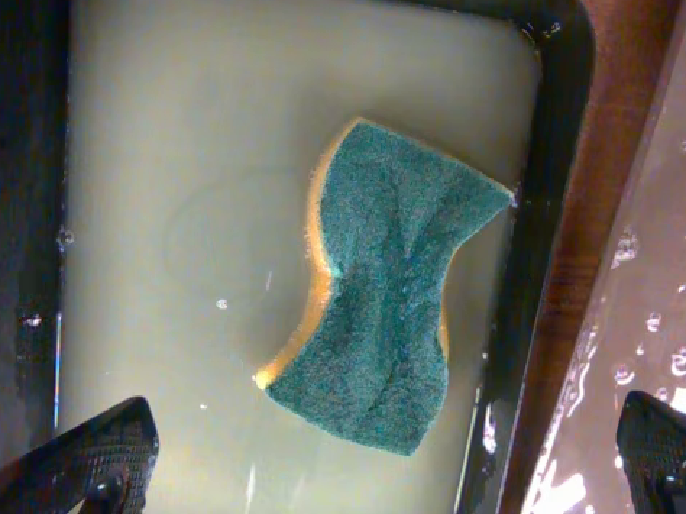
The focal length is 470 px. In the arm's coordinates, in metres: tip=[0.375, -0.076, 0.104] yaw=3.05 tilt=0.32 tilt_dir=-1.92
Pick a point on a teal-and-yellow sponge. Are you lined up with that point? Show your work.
Teal-and-yellow sponge: at (390, 283)
Where the gripper would land: (370, 311)
Gap right in the image ≈ 0.008 m
Gap up in the image ≈ 0.011 m
Image right, in the arm's axes = (cos(yaw), sin(yaw)) = (cos(3.05), sin(3.05)) = (-0.996, 0.091)
Image up, in the arm's axes = (-sin(yaw), cos(yaw)) = (-0.091, -0.996)
Move = gap right × image right + gap up × image up = 0.008 × (-0.996, 0.091) + 0.011 × (-0.091, -0.996) = (-0.009, -0.010) m
Goal = tip + move = (0.375, -0.076) + (-0.009, -0.010) = (0.366, -0.086) m
Length of the move = √((-0.009)² + (-0.010)²) = 0.013 m
Lined up (within 0.02 m)? 0.013 < 0.02, so yes
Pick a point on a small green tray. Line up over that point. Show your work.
Small green tray: at (13, 210)
Where the gripper would land: (370, 311)
Gap right in the image ≈ -0.120 m
Gap up in the image ≈ 0.037 m
Image right, in the arm's axes = (cos(yaw), sin(yaw)) = (cos(3.05), sin(3.05)) = (-0.996, 0.091)
Image up, in the arm's axes = (-sin(yaw), cos(yaw)) = (-0.091, -0.996)
Move = gap right × image right + gap up × image up = -0.120 × (-0.996, 0.091) + 0.037 × (-0.091, -0.996) = (0.116, -0.048) m
Goal = tip + move = (0.375, -0.076) + (0.116, -0.048) = (0.491, -0.124) m
Length of the move = √(0.116² + (-0.048)²) = 0.126 m
Already lined up (within 0.02 m)? 0.126 ≥ 0.02, so no
